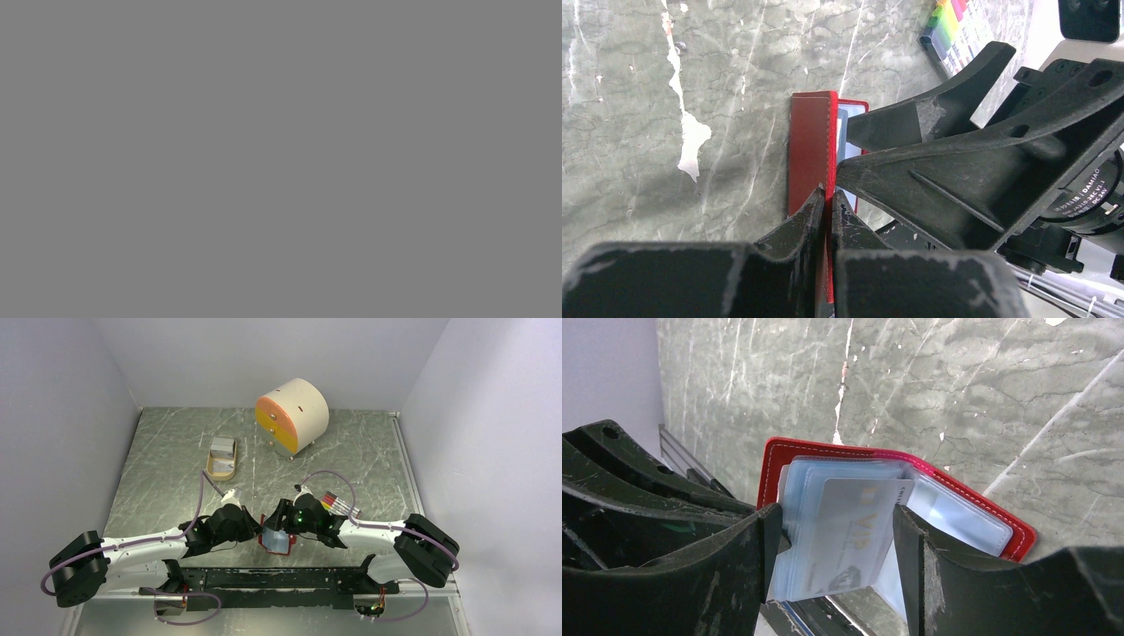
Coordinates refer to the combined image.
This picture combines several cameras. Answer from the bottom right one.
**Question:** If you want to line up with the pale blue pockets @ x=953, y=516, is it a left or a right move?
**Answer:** I'm going with right.

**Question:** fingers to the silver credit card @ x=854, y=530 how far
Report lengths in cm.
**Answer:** It measures 2.1 cm.

